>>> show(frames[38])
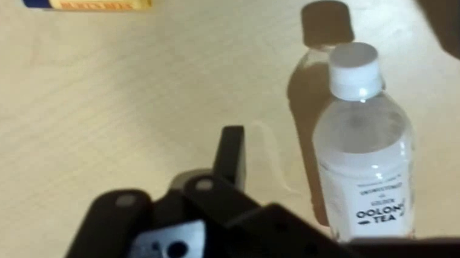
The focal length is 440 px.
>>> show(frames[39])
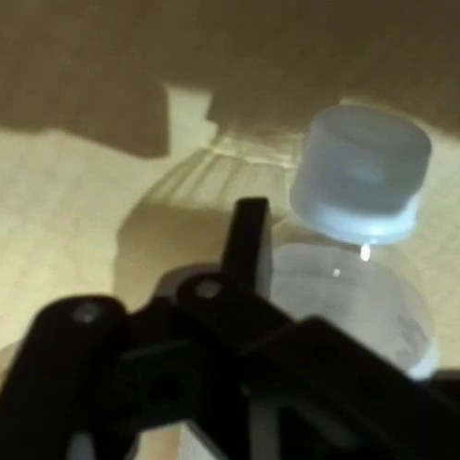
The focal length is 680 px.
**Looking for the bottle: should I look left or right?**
Right

